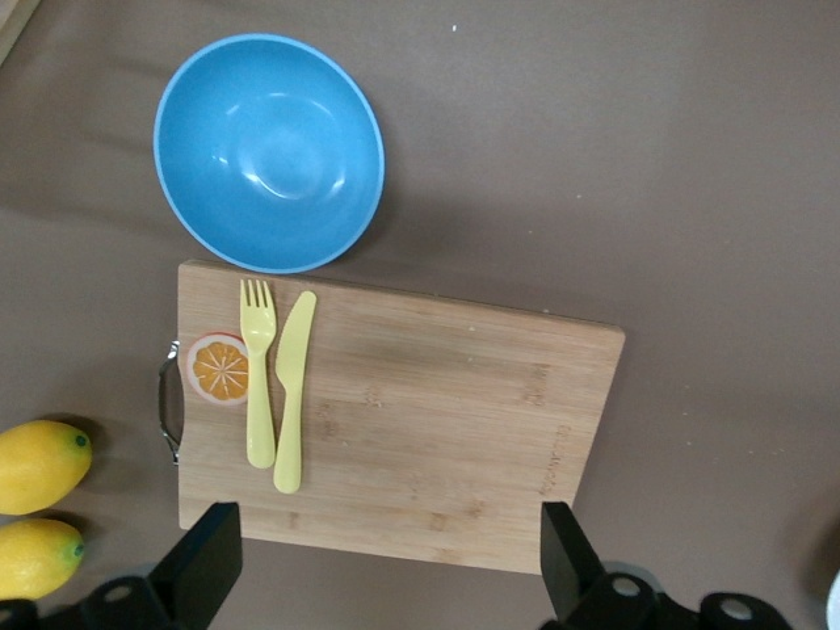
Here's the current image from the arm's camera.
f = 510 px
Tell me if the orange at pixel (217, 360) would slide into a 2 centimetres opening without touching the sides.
No
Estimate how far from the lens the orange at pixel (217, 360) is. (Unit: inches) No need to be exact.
~15 inches
